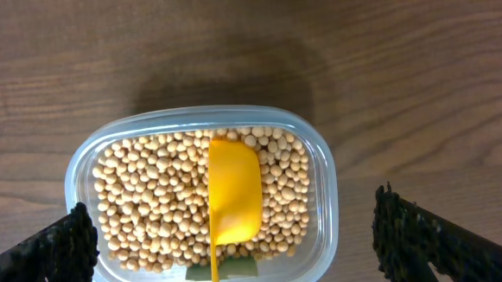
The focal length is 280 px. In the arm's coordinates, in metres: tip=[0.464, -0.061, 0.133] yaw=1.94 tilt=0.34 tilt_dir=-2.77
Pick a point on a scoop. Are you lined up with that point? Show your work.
Scoop: pixel (234, 172)
Spot straight below the gripper: (225, 174)
Offset right in the picture ≈ 0.005 m
Offset up in the picture ≈ 0.001 m
Picture right, in the arm's axes = (cos(yaw), sin(yaw)) = (cos(1.94), sin(1.94)) = (-0.361, 0.933)
Picture up, in the arm's axes = (-sin(yaw), cos(yaw)) = (-0.933, -0.361)
Move = offset right · picture right + offset up · picture up = 0.005 · (-0.361, 0.933) + 0.001 · (-0.933, -0.361) = (-0.003, 0.004) m
Goal = tip + move = (0.464, -0.061) + (-0.003, 0.004) = (0.461, -0.057) m
Distance to move = √((-0.003)² + 0.004²) = 0.005 m
Lined up (within 0.02 m)? 0.005 < 0.02, so yes
